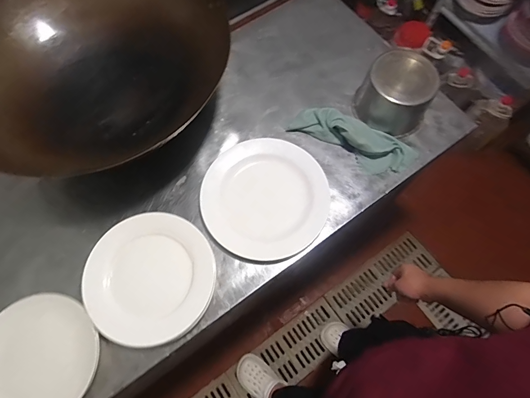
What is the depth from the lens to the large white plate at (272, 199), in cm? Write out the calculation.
Edge pixels: (199, 199), (330, 199)
True size parallel to the image plane ≈ 28.7 cm
Apparent size = 330 - 199 = 131 px
Focal length ≈ 330 px
Depth = focal length × true size / apparent size = 330 × 28.7 / 131 = 72.3 cm
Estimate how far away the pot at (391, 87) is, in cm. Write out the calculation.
Edge pixels: (418, 52), (375, 129)
True size parallel to the image plane ≈ 20.4 cm
Apparent size = √((418 - 375)² + (129 - 52)²) = 88 px
Depth = focal length × true size / apparent size = 330 × 20.4 / 88 = 76.5 cm
